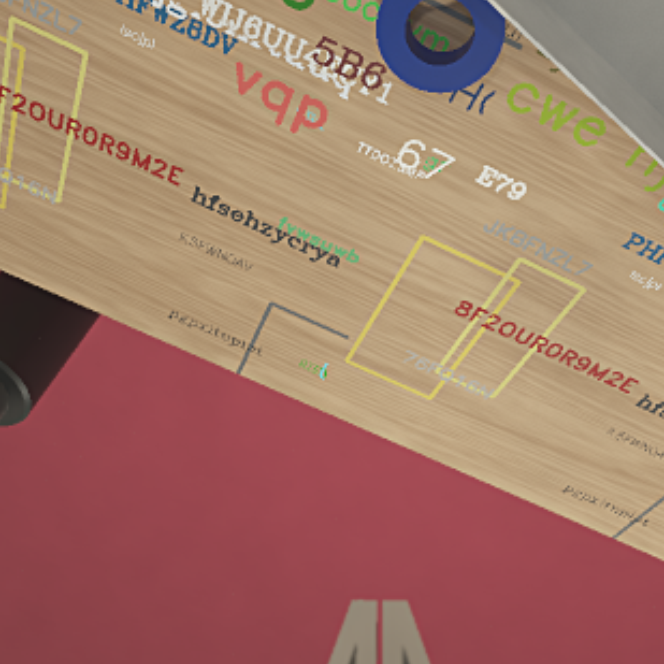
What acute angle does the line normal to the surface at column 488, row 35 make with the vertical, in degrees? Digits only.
0
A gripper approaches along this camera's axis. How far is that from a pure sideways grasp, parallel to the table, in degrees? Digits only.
47
